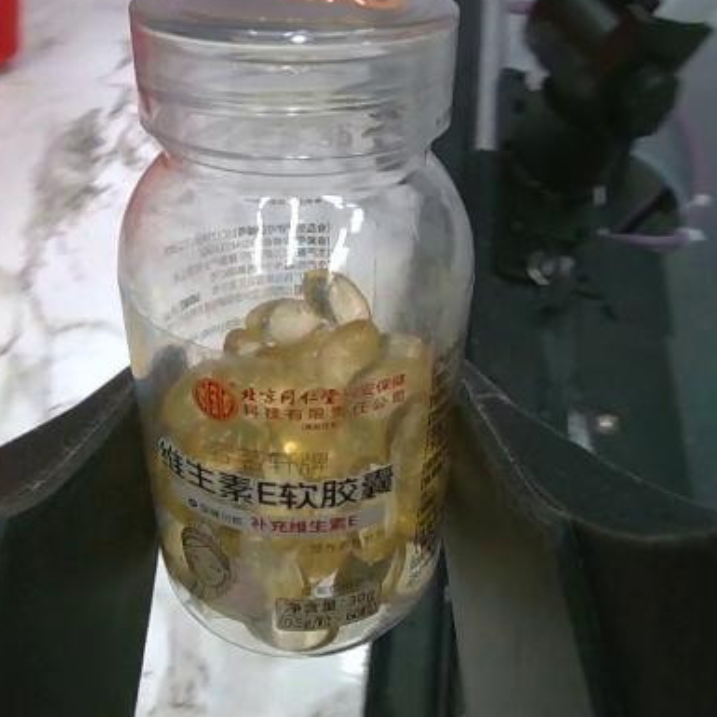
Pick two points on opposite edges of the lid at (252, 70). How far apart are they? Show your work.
Real span ≈ 3.5 cm
Opposite edges: (136, 70), (453, 70)
Apparent span = 453 − 136 = 317 px
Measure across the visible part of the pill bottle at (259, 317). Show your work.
Real span ≈ 4.6 cm
Opposite edges: (125, 317), (466, 317)
Apparent span = 466 − 125 = 341 px
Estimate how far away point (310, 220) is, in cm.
8.3
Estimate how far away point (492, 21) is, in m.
0.600
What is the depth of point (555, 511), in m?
0.072
